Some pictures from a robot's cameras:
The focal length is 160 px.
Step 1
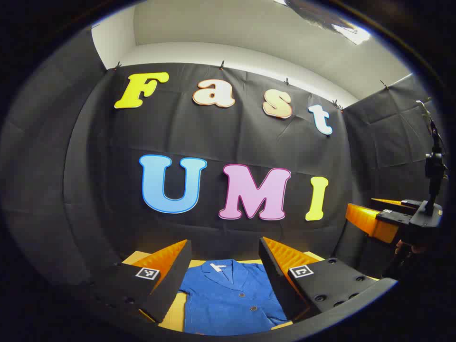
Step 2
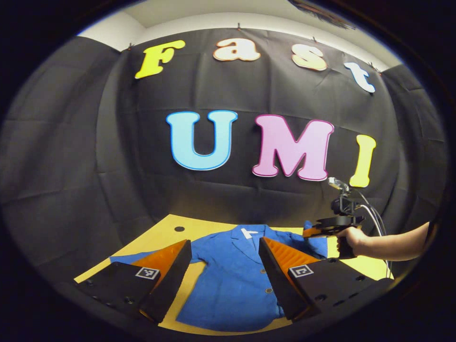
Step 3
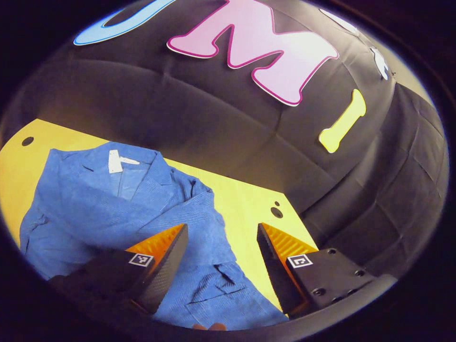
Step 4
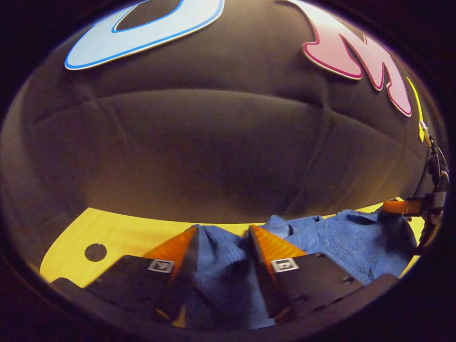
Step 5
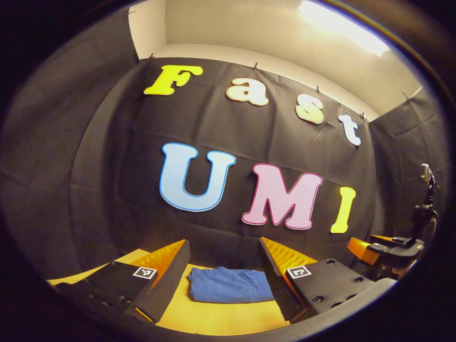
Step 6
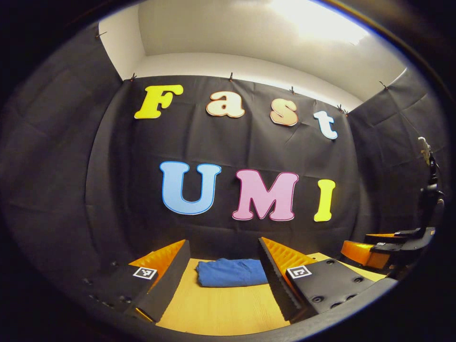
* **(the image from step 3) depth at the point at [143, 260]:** 0.067 metres
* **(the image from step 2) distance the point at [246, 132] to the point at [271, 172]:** 0.209 metres
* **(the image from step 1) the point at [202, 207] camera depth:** 0.664 metres
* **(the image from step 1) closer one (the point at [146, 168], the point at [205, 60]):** the point at [146, 168]
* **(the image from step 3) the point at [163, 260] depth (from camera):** 0.077 metres
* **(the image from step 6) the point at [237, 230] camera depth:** 0.720 metres
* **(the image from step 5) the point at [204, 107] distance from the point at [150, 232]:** 0.673 metres
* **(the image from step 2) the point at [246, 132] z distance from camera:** 0.591 metres
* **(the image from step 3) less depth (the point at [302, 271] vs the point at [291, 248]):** the point at [302, 271]
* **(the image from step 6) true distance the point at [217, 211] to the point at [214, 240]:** 0.174 metres
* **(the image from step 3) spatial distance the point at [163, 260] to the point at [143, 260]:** 0.014 metres
